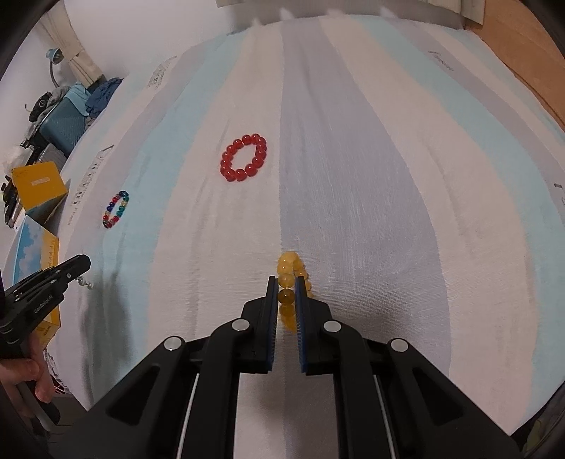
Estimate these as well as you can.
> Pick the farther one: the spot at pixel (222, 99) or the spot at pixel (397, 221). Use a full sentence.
Depth comparison of the spot at pixel (222, 99) and the spot at pixel (397, 221): the farther is the spot at pixel (222, 99).
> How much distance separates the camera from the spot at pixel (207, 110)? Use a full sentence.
The z-distance from the camera to the spot at pixel (207, 110) is 0.363 meters.
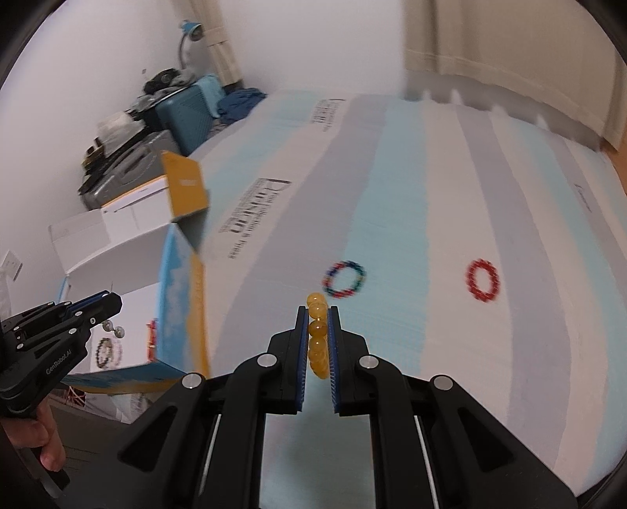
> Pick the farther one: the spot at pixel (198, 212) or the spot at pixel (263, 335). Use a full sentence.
Depth comparison of the spot at pixel (198, 212) and the spot at pixel (263, 335): the farther is the spot at pixel (198, 212).
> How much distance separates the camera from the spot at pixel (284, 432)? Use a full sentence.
The z-distance from the camera to the spot at pixel (284, 432) is 0.241 meters.
